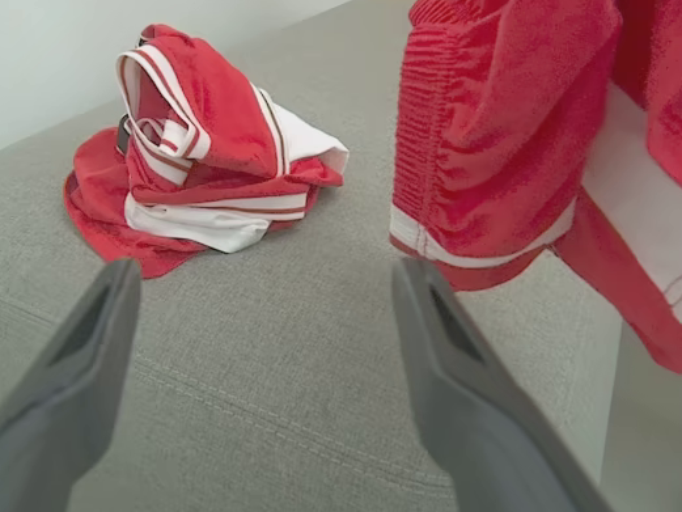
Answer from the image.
### Find the depth of point (145, 447). Give it in mm.
Depth: 372 millimeters.

### How far is the grey seat at pixel (261, 388) from me, looking through this camera in mm?
I'd say 365 millimeters.

### I want to know how far point (241, 321) is from the camera. Give it in mm.
I'd say 392 millimeters.

### Judging from the image, how far is point (145, 447) from the grey seat at pixel (261, 388) in mm?
82 millimeters or so.

